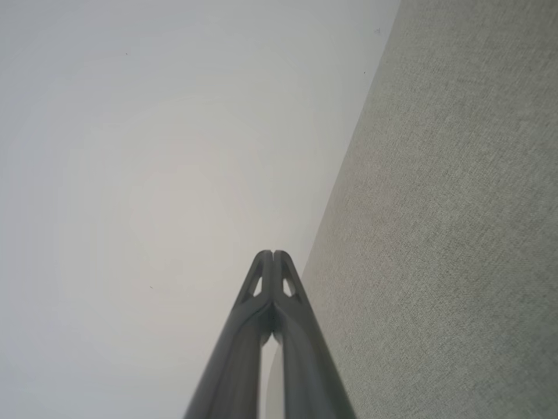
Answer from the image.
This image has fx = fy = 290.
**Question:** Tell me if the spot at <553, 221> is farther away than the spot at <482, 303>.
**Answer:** No.

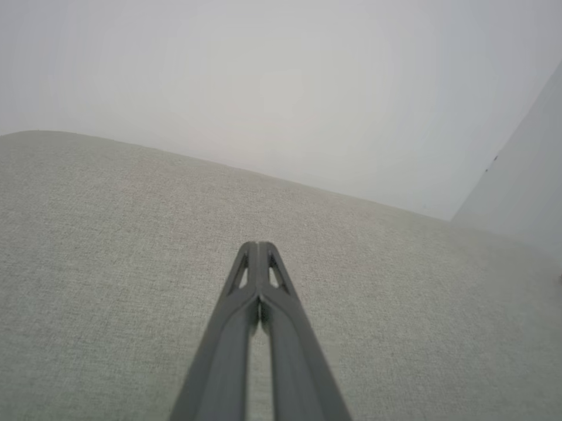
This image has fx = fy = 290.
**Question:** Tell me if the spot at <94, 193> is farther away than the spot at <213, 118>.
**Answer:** No.

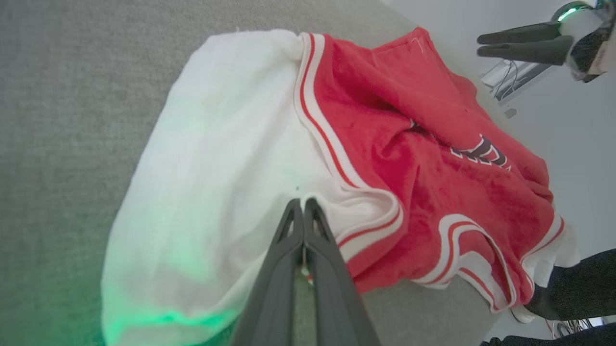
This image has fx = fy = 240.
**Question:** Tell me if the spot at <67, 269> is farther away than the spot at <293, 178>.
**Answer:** No.

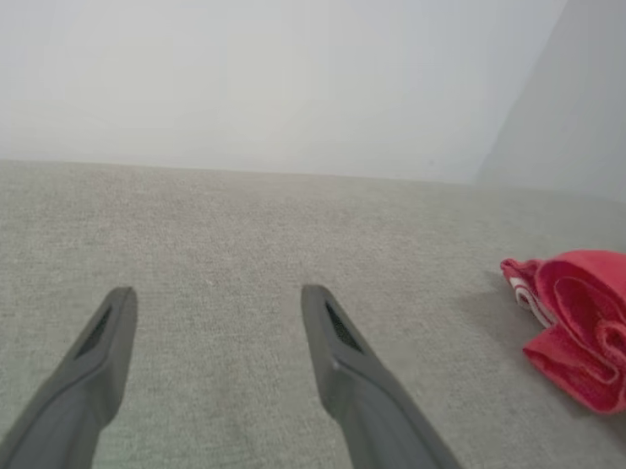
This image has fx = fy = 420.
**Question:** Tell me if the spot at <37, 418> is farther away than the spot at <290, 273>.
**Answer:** No.

